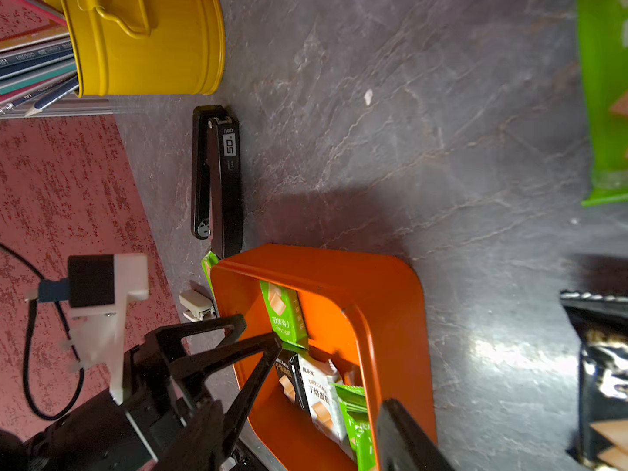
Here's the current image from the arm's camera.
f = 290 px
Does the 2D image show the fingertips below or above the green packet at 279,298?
Below.
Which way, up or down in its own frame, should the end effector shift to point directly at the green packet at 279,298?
Down.
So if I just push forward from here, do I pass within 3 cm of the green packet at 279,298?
No
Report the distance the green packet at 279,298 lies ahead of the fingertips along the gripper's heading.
Approximately 16.9 cm.
